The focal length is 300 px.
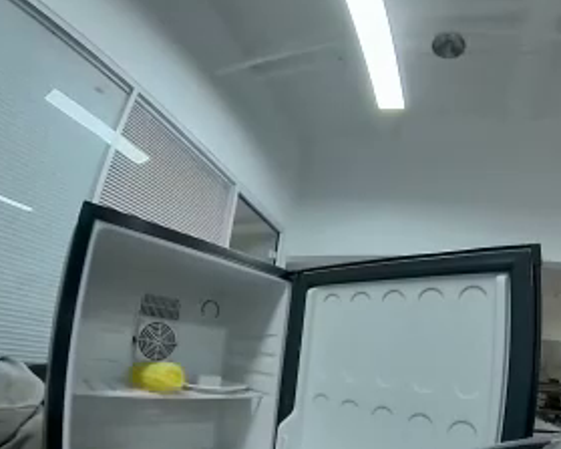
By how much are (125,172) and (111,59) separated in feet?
2.078

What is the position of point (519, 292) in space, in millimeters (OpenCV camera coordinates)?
(292, 66, 306)

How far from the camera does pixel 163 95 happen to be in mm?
1949

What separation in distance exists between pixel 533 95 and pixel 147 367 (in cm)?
317.0

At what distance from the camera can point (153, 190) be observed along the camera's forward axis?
1.843 meters

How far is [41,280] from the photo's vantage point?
116.9 centimetres

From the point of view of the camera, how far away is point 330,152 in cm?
342.6

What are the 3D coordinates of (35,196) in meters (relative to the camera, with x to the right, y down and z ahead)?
(-1.071, -0.188, 1.192)

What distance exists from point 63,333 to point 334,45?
2.524 metres

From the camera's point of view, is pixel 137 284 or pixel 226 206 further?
pixel 226 206

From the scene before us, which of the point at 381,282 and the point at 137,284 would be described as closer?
the point at 381,282

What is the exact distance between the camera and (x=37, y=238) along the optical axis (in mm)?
1184

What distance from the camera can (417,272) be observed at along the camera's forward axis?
41.4 centimetres

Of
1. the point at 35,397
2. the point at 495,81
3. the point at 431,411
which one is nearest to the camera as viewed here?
the point at 431,411

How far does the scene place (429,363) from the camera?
35.4 cm

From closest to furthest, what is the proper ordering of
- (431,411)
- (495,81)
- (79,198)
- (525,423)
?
(525,423)
(431,411)
(79,198)
(495,81)

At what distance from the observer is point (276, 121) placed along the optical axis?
307.9cm

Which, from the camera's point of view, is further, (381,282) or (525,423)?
(381,282)

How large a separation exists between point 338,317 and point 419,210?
244.4 centimetres

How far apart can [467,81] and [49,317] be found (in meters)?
3.179

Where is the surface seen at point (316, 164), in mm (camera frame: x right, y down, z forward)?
(394, -677, 3473)

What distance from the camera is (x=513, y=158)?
233.0 centimetres

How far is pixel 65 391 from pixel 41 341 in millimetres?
1175
